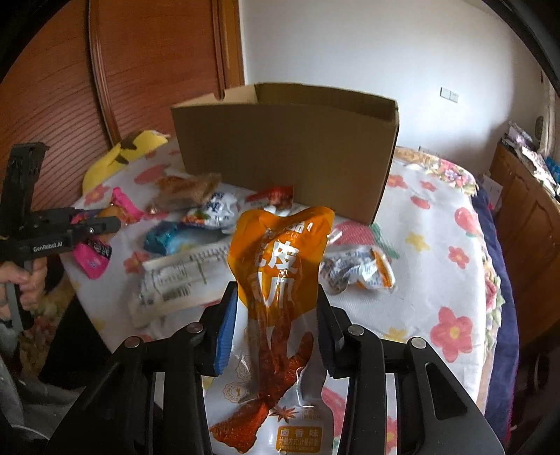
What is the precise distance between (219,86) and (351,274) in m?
1.22

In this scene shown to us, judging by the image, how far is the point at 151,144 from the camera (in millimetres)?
591

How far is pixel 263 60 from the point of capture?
1598 mm

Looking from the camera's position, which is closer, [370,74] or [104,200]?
[104,200]

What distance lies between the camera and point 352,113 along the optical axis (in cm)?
15.8

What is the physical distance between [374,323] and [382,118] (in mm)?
342

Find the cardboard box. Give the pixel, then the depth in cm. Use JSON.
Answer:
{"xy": [280, 150], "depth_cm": 22.0}

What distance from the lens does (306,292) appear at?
0.342ft

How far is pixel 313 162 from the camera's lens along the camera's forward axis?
211 mm

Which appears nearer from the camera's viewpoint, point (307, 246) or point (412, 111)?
point (307, 246)

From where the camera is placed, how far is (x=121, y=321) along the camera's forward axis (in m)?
0.15

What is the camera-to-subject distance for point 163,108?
2.455 feet

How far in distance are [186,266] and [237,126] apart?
0.529 feet

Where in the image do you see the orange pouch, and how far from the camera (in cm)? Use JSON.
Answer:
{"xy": [280, 280], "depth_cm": 11.0}

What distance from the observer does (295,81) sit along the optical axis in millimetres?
1629

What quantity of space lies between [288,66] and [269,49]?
0.865 feet

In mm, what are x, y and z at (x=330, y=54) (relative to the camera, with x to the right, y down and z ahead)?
(469, -1487, 1309)

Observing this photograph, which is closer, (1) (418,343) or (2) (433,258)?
(1) (418,343)

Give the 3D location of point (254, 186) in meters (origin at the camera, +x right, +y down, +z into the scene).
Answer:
(-0.026, -0.059, 0.276)
